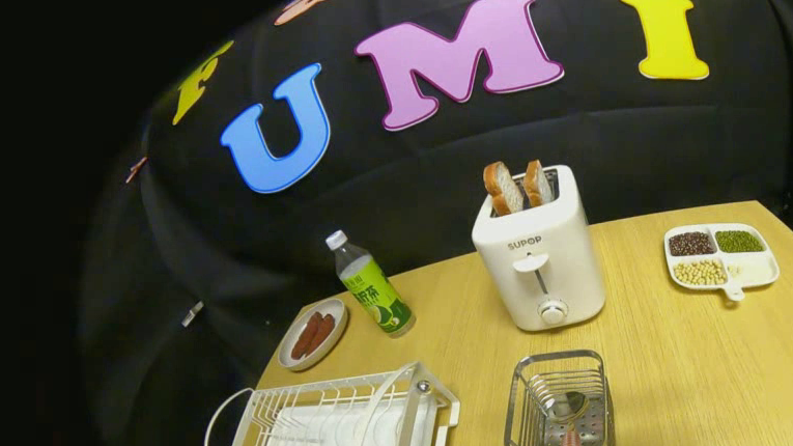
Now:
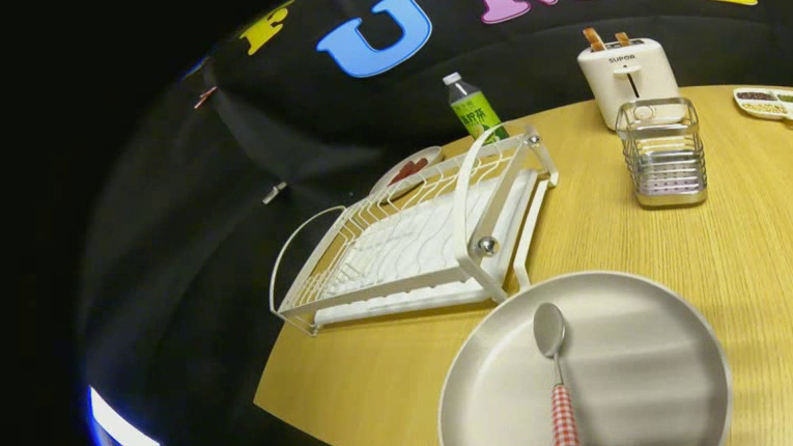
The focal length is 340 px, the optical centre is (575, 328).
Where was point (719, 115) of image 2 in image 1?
[643, 282]
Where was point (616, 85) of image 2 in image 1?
[518, 281]
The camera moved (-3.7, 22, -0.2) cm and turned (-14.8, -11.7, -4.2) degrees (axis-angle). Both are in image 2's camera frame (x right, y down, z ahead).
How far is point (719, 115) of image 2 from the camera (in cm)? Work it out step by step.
Match in image 1: (643, 282)
Lens distortion: too large to triangulate
Estimated depth ≈ 39.3 cm
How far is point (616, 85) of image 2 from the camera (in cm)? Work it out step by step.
Match in image 1: (518, 281)
Lens distortion: too large to triangulate
Estimated depth ≈ 33.6 cm
